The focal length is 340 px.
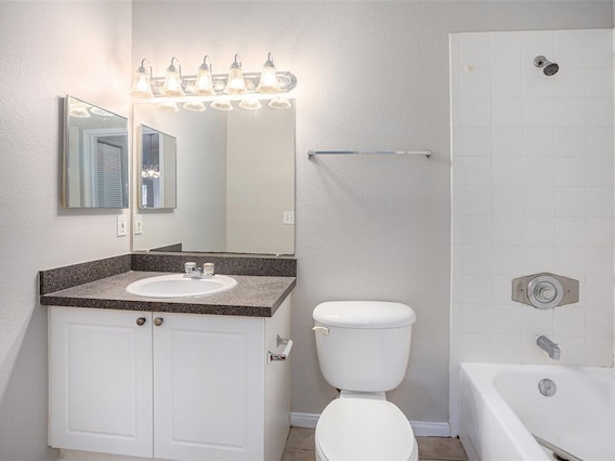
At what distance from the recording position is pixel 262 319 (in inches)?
50.2

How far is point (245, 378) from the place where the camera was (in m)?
1.29

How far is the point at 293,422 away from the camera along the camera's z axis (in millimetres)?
1828

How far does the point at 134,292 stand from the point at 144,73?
1.12 meters

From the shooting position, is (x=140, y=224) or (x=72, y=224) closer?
(x=72, y=224)

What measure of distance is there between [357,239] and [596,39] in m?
1.51

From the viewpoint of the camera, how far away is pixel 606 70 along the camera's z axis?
63.2 inches

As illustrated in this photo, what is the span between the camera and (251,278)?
176 centimetres

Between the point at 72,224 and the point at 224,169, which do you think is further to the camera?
the point at 224,169

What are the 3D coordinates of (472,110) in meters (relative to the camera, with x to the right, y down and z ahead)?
(0.83, -0.60, 1.68)

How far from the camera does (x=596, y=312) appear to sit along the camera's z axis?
5.33 feet

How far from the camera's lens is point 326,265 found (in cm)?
179

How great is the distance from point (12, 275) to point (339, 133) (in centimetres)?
150

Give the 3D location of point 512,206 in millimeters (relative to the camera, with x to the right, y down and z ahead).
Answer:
(1018, -121, 1664)

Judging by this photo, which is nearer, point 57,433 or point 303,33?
point 57,433

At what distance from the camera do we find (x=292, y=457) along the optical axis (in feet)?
5.30

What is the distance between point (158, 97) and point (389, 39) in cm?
127

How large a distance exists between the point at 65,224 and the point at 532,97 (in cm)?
225

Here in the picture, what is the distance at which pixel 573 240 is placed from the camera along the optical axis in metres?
1.63

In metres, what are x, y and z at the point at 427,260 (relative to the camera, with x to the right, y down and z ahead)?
(0.61, 0.15, 1.73)

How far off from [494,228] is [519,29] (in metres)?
1.00
